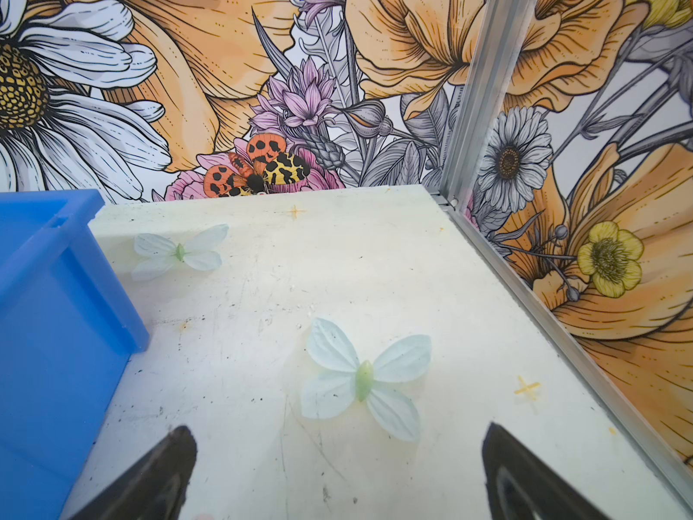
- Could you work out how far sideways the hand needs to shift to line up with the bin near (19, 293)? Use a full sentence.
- To line the gripper up with the bin near (19, 293), it needs to move 142mm to the left.
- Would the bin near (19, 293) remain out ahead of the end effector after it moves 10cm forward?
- Nope
